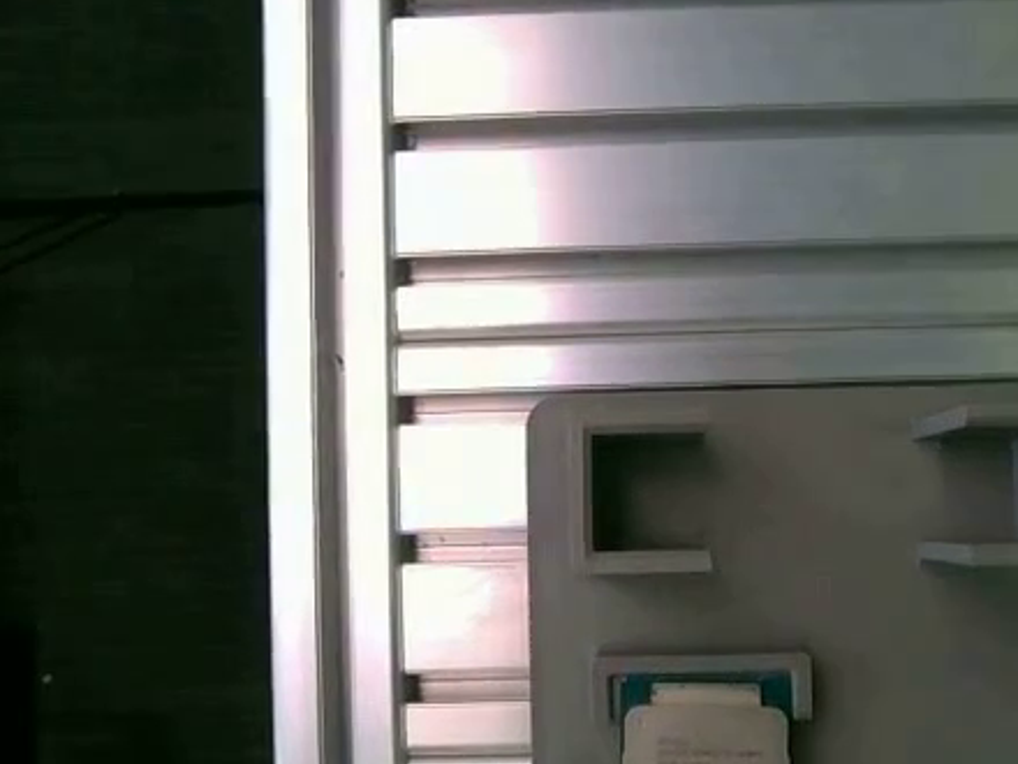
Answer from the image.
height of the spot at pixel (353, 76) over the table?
About 0.000 m.
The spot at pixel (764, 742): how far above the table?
About 0.017 m.
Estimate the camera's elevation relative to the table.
About 0.259 m.
